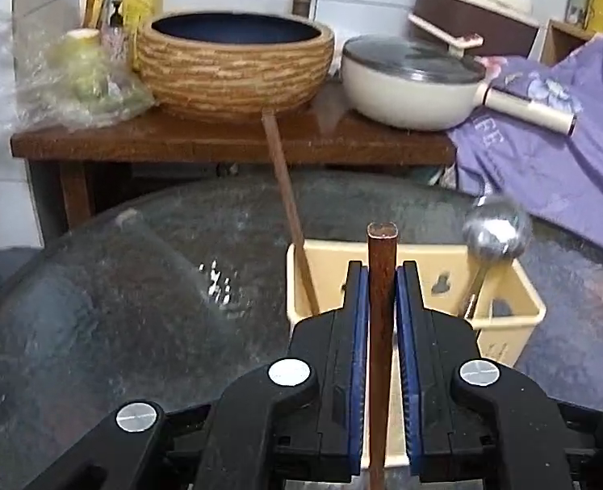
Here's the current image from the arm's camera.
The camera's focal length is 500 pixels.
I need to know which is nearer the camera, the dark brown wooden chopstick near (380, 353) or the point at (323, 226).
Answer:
The dark brown wooden chopstick near (380, 353) sits closer.
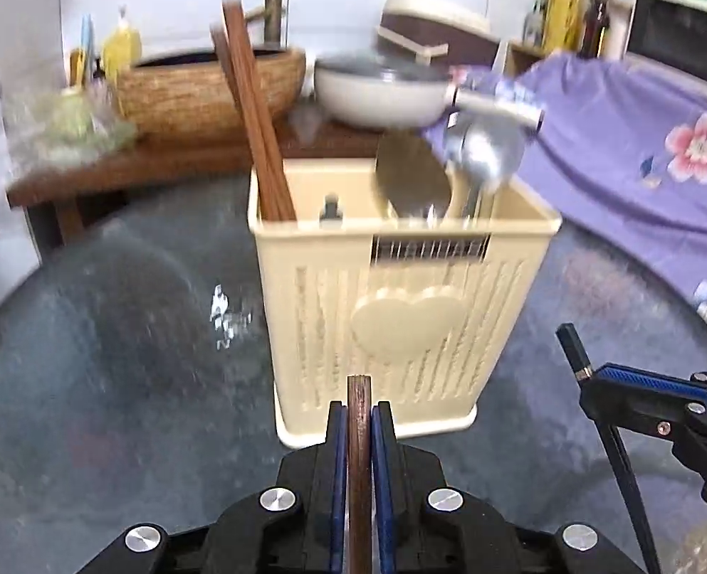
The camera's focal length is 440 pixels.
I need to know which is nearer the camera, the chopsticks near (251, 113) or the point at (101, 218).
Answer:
The chopsticks near (251, 113) sits closer.
